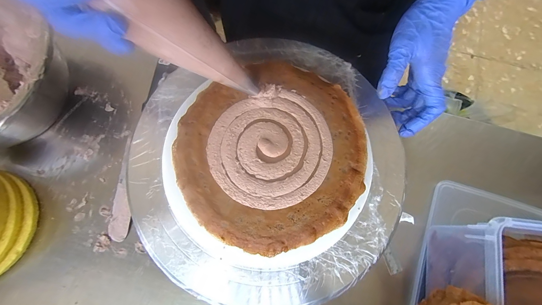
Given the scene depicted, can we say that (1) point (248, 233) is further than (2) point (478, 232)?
No

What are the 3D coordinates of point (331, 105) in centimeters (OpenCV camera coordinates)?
(6.0, -4.6, 24.2)

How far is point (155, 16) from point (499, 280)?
36.0 centimetres

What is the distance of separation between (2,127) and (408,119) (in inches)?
19.12

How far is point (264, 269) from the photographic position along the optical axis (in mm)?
238

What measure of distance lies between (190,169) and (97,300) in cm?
28.3

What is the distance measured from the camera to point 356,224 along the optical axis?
24.7cm

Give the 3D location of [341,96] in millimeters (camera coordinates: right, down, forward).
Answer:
(70, -57, 246)

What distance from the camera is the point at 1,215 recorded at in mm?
329

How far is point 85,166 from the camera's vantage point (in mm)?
390

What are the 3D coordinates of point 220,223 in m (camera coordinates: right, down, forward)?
(-0.044, 0.062, 0.215)

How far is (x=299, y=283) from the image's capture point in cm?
23.5

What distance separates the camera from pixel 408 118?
0.286 metres

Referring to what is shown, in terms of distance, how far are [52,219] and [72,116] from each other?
16.6 cm

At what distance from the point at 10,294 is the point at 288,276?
1.315 ft

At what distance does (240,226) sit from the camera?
0.213m

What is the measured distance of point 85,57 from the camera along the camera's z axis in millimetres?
438

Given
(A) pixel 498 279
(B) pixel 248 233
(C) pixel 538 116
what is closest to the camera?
(B) pixel 248 233

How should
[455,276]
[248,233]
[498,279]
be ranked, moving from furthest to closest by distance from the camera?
[455,276]
[498,279]
[248,233]

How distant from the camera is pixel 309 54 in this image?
0.968 ft

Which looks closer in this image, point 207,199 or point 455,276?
point 207,199

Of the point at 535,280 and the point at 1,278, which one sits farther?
the point at 1,278

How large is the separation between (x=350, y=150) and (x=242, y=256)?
14.5 centimetres
